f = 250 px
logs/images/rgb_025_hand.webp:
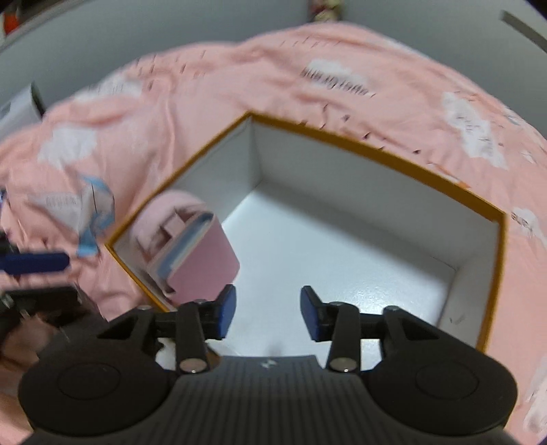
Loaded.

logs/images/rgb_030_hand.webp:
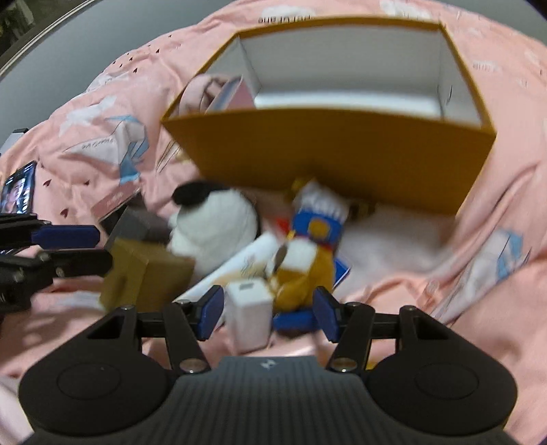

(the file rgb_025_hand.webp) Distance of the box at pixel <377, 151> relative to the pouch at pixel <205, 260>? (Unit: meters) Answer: 0.184 m
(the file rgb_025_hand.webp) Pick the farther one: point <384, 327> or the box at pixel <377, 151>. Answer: the box at pixel <377, 151>
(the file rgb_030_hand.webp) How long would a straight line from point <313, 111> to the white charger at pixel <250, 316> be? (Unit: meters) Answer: 0.155 m
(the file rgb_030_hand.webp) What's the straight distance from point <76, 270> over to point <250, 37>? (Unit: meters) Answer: 0.370 m
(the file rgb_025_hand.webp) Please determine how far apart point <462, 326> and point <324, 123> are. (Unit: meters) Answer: 0.337 m
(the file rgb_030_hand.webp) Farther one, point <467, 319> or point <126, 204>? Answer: point <126, 204>
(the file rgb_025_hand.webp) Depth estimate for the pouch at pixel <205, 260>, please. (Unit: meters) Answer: 0.217 m
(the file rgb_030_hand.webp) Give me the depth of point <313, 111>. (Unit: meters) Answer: 0.167 m
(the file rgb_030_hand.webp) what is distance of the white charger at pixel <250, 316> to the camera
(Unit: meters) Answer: 0.179 m
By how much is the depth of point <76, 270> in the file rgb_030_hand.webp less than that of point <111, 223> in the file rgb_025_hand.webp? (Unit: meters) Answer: 0.157 m
